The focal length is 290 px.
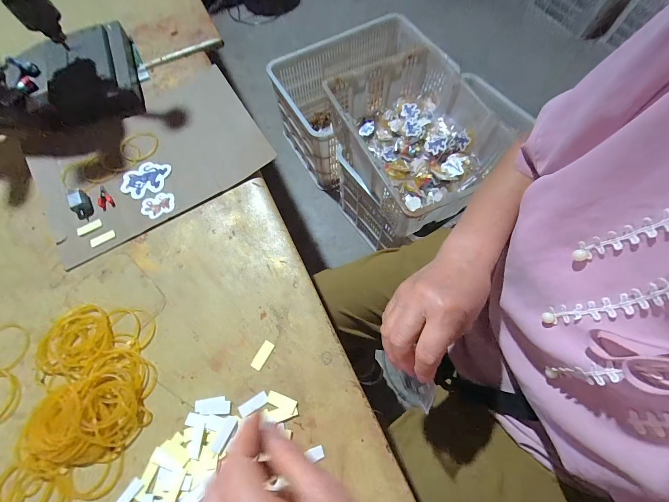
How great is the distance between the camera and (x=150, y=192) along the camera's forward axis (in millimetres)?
362

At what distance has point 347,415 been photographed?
0.268 m

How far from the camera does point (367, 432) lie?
0.860ft

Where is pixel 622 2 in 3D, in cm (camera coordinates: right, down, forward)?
(168.5, -145.3, 167.8)

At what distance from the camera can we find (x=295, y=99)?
4.151 ft

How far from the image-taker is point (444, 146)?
0.848 meters

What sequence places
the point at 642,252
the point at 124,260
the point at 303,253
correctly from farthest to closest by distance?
the point at 303,253, the point at 124,260, the point at 642,252

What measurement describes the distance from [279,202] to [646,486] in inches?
43.77

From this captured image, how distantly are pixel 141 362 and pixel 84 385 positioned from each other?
0.161 ft

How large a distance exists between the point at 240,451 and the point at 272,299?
154 millimetres

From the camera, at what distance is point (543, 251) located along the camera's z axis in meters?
0.266

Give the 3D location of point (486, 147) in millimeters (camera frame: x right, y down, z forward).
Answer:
(437, -297, 824)

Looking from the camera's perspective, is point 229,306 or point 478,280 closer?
point 478,280

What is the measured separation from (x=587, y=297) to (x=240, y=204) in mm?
360

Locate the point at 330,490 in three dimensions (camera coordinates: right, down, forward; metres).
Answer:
(-0.002, 0.142, 0.170)

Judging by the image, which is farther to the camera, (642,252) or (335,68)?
(335,68)

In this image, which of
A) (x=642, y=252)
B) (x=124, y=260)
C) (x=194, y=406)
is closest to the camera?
(x=642, y=252)

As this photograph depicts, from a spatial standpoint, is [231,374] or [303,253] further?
[303,253]

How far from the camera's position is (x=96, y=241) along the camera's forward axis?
13.37 inches

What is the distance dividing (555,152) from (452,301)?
0.632 feet

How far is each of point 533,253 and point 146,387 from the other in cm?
39.6

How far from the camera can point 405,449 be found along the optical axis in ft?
1.212

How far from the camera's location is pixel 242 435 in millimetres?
181
